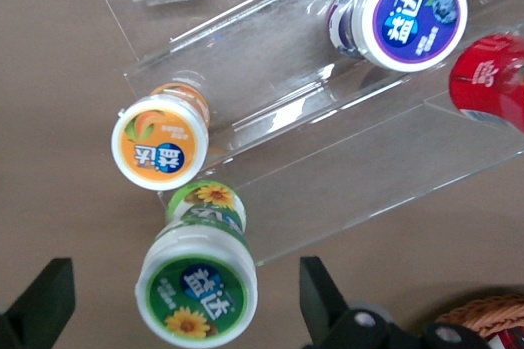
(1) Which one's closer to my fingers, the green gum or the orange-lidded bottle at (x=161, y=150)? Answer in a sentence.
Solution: That would be the green gum.
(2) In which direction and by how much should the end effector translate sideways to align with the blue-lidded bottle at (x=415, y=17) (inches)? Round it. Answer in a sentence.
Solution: That's 4 inches to the right.
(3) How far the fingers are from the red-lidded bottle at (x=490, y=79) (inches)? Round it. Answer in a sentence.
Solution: The fingertips are 7 inches from the red-lidded bottle at (x=490, y=79).
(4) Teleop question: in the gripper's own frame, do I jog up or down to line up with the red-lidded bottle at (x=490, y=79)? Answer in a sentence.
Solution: In the gripper's frame, pointing straight at the red-lidded bottle at (x=490, y=79) requires the gripper to move up.
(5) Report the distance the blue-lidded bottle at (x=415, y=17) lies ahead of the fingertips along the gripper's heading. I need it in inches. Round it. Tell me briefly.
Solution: Close to 2 inches.
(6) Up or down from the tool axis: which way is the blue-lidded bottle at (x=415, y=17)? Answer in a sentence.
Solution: In the gripper frame, the vertical direction toward the blue-lidded bottle at (x=415, y=17) is up.
